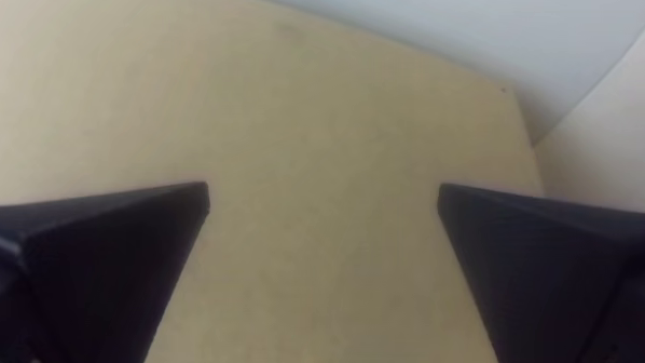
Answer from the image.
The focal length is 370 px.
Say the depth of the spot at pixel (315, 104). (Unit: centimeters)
33.0 centimeters.
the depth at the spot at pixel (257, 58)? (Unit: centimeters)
33.3 centimeters.
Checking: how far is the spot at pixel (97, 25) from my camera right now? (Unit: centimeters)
28.7 centimeters.
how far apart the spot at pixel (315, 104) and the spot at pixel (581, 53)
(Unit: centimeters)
53.9 centimeters.
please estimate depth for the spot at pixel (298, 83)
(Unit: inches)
13.2 inches.
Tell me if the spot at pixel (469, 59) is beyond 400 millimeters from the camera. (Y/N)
Y.
